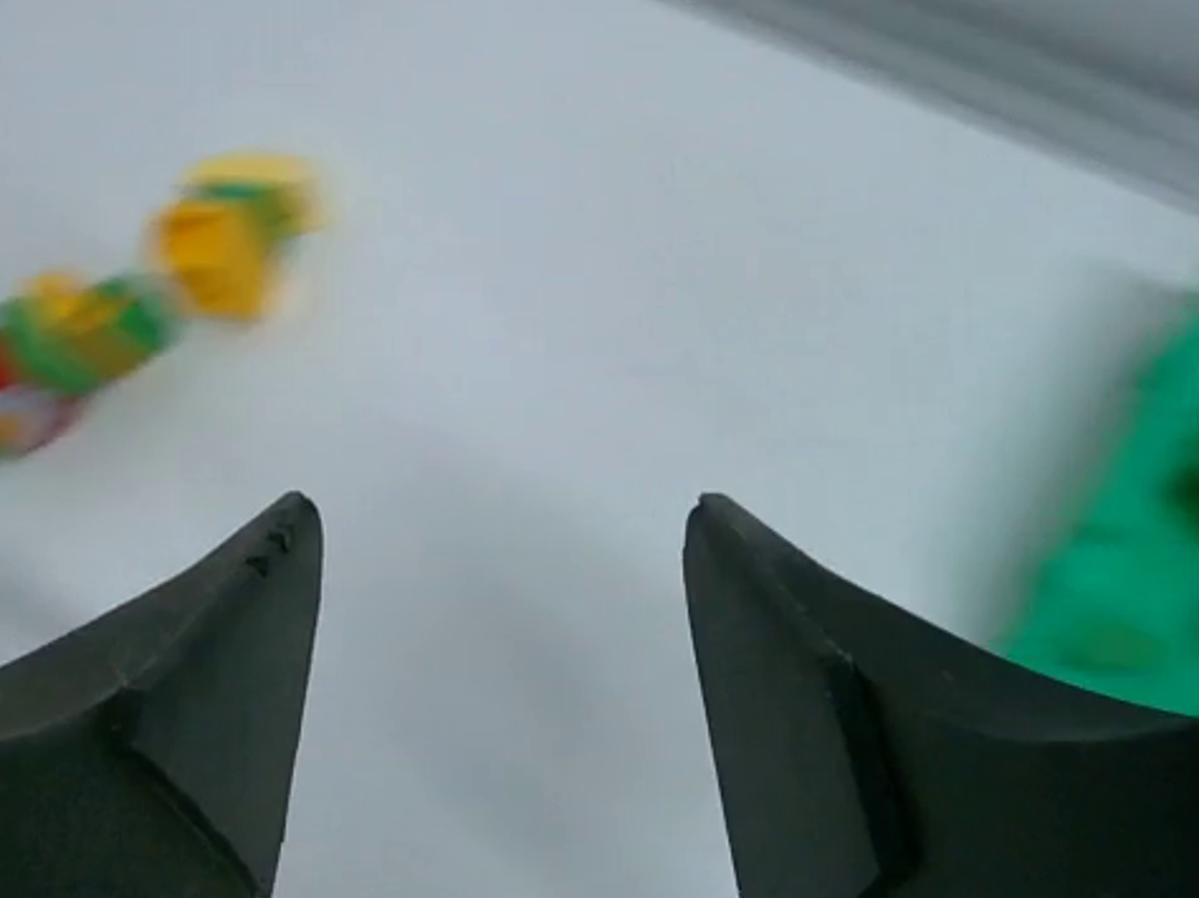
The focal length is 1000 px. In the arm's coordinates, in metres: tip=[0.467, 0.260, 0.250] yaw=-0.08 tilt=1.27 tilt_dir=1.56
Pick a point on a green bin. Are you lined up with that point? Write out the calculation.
Green bin: pixel (1187, 535)
Where the gripper would land if lowered straight down: (665, 693)
Offset right in the picture ≈ 0.194 m
Offset up in the picture ≈ 0.049 m
Picture right, in the arm's axes = (cos(yaw), sin(yaw)) = (cos(-0.08), sin(-0.08)) = (0.997, -0.080)
Picture up, in the arm's axes = (-sin(yaw), cos(yaw)) = (0.080, 0.997)
Move = offset right × picture right + offset up × picture up = 0.194 × (0.997, -0.080) + 0.049 × (0.080, 0.997) = (0.197, 0.033) m
New position = tip + move = (0.467, 0.260) + (0.197, 0.033) = (0.664, 0.293) m
Distance to move = √(0.197² + 0.033²) = 0.200 m
Lined up (within 0.02 m)? 0.200 ≥ 0.02, so no
